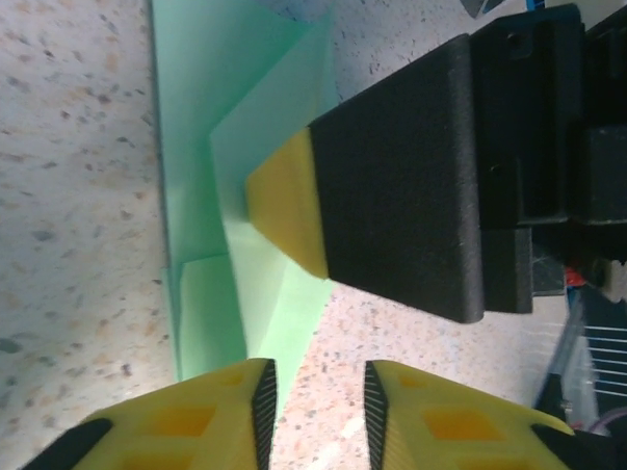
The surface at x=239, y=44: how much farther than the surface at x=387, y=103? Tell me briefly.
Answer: Roughly 6.5 cm farther from the camera.
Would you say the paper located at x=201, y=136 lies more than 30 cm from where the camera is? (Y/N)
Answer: N.
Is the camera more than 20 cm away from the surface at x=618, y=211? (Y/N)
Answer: N.
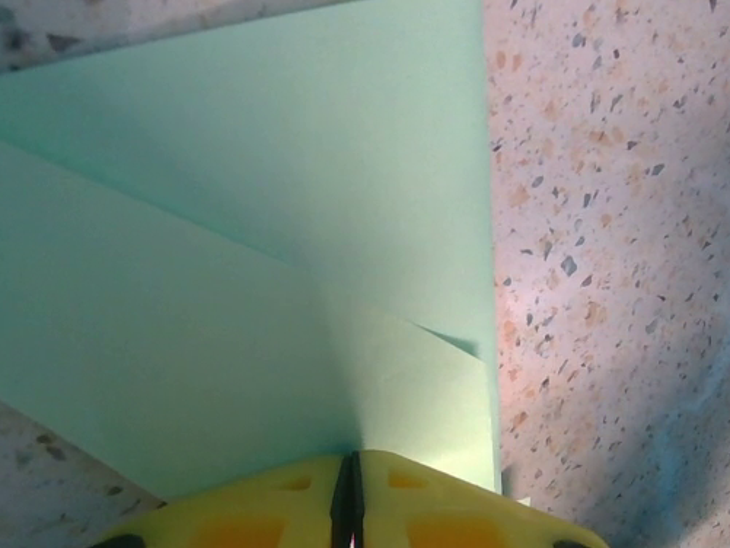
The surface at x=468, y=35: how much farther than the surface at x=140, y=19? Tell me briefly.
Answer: Roughly 2.2 cm farther from the camera.
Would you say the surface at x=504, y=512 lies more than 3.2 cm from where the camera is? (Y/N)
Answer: Y.
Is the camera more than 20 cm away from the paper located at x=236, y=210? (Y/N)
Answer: N.
